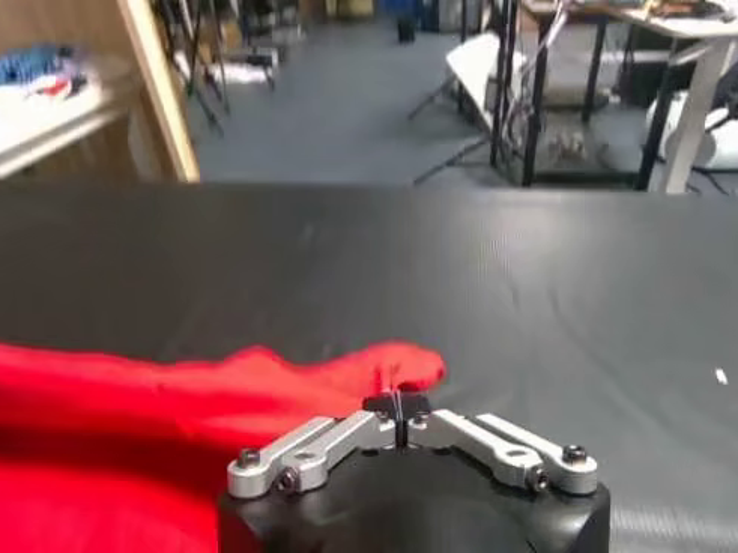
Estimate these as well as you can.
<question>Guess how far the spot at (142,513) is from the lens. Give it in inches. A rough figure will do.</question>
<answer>It's roughly 9 inches from the lens.</answer>
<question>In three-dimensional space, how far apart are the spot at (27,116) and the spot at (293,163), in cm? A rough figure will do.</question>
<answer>Estimated: 189 centimetres.</answer>
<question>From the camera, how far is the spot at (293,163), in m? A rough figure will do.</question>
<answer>The spot at (293,163) sits about 2.72 metres away.</answer>
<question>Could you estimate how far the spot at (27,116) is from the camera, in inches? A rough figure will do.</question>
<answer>Somewhere near 34 inches.</answer>
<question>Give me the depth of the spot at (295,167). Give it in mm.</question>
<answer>It's 2683 millimetres away.</answer>
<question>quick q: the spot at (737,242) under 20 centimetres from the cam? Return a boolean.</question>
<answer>false</answer>
